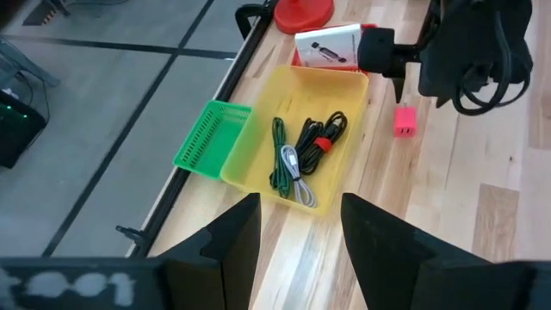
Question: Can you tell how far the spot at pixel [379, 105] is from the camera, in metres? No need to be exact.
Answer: 0.52 metres

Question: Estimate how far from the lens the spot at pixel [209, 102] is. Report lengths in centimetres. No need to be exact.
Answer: 56 centimetres

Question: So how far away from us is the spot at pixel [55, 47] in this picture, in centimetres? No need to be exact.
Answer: 286 centimetres

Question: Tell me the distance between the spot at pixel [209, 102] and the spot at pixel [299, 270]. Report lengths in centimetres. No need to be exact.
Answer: 36 centimetres

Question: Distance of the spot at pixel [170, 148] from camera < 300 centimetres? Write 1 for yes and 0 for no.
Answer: 1

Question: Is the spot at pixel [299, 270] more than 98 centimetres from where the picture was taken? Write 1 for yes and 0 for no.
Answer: 0

